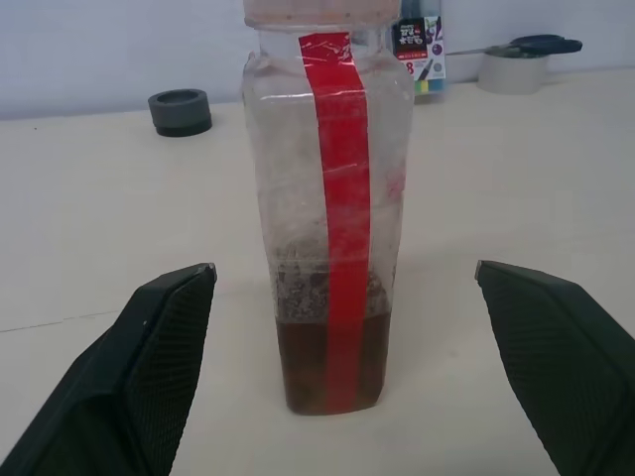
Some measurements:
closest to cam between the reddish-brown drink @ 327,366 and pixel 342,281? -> Pixel 342,281
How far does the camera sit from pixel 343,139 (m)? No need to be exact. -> About 0.10 m
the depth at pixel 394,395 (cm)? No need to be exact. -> About 18 cm
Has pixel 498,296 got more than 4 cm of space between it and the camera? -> Yes
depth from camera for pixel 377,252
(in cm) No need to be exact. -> About 13 cm
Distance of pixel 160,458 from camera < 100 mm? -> Yes
